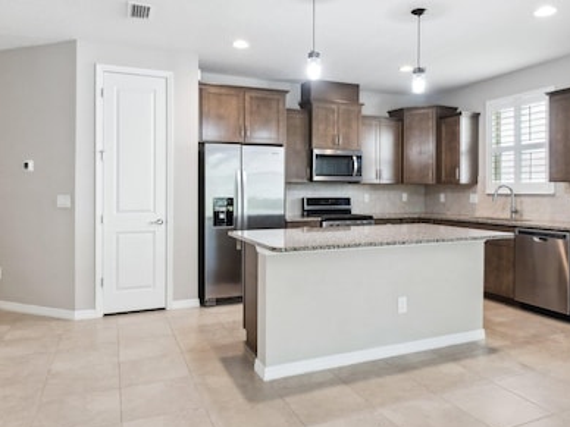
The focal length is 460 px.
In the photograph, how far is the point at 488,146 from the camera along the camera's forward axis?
18.8ft

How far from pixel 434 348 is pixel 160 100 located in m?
3.49

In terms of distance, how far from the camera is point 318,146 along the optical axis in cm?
572

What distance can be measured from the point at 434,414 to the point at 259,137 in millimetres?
3571

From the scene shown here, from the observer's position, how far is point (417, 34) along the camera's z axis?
4045 millimetres

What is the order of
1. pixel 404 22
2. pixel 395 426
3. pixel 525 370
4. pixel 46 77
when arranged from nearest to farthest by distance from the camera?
pixel 395 426
pixel 525 370
pixel 404 22
pixel 46 77

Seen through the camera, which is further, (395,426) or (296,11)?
(296,11)

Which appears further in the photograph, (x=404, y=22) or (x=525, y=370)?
(x=404, y=22)

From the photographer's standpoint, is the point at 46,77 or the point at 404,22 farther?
the point at 46,77

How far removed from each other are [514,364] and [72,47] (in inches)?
185

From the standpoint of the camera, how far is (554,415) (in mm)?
2468

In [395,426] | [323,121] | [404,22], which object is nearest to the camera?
[395,426]

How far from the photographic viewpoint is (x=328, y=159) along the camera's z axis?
5.83 meters

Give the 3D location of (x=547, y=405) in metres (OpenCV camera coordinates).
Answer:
(1.50, 1.10, 2.59)

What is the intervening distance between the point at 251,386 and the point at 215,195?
2.40m

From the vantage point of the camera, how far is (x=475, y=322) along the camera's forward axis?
3710 mm

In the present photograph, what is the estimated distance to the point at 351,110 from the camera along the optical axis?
5872 mm

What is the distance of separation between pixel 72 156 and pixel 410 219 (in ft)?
13.8

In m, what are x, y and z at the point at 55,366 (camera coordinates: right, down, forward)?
(-1.60, 1.07, 3.31)

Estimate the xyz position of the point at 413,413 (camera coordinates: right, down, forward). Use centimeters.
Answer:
(72, 110, 254)

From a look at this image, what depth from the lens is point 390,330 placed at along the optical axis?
340cm

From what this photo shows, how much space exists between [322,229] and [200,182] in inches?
68.6

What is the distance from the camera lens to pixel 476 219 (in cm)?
520
